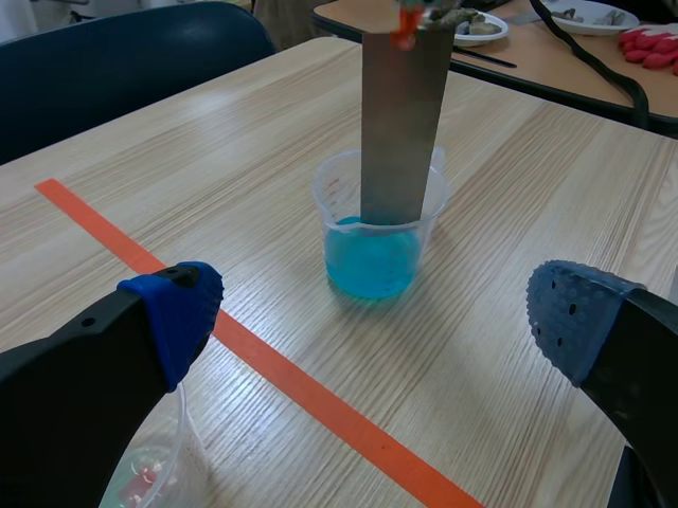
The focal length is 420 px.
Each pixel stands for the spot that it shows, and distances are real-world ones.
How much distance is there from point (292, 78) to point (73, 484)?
24.28 inches

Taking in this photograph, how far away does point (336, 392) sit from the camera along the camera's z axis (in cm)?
27.2

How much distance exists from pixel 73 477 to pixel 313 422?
20.0 cm

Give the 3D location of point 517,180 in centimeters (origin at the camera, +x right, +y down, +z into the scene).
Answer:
(18.7, -8.8, 44.3)

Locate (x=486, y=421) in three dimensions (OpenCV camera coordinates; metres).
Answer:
(0.091, 0.101, 0.261)

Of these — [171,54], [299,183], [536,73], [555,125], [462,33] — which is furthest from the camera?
[462,33]

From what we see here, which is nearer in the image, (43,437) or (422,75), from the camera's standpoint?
(43,437)

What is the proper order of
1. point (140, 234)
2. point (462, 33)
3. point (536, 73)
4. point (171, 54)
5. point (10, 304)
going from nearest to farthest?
point (10, 304), point (140, 234), point (171, 54), point (536, 73), point (462, 33)

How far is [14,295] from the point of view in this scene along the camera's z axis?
31.9cm

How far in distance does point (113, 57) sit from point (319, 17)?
1.340ft

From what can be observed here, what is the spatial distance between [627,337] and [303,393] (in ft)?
0.721

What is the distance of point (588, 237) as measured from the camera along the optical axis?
38.4cm

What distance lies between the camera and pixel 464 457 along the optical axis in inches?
9.66

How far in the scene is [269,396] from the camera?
26.9 cm

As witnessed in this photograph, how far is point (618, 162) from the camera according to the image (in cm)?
47.6

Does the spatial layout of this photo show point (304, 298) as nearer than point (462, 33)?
Yes

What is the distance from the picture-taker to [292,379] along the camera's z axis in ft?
0.910

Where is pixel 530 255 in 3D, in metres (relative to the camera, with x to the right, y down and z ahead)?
(0.165, -0.006, 0.365)

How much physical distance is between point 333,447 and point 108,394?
0.195m

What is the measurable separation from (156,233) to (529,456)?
13.28 inches

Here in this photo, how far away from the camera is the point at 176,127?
502 mm

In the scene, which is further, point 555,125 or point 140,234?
point 555,125

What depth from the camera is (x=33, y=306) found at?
31.3 centimetres
